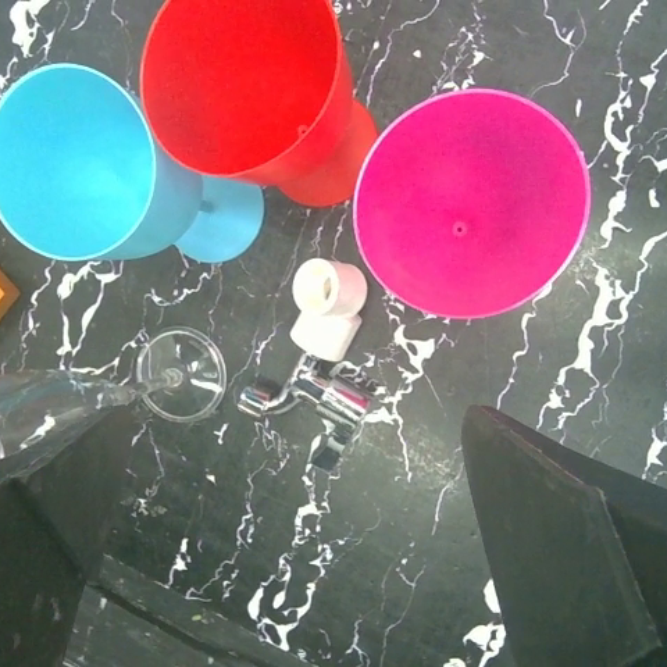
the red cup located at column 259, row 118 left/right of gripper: left
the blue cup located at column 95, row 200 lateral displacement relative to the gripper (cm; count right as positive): -10.5
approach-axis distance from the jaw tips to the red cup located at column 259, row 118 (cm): 20.6
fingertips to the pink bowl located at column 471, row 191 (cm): 19.4
